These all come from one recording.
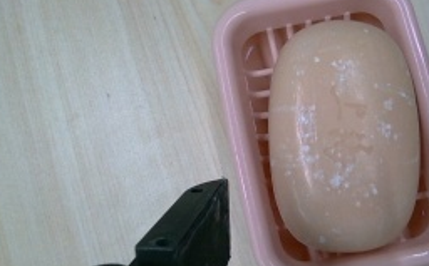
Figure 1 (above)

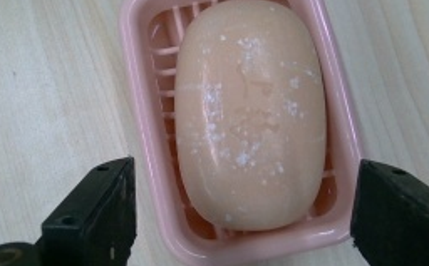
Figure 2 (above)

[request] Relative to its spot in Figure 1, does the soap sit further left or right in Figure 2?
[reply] Left.
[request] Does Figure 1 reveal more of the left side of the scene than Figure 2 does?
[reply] Yes.
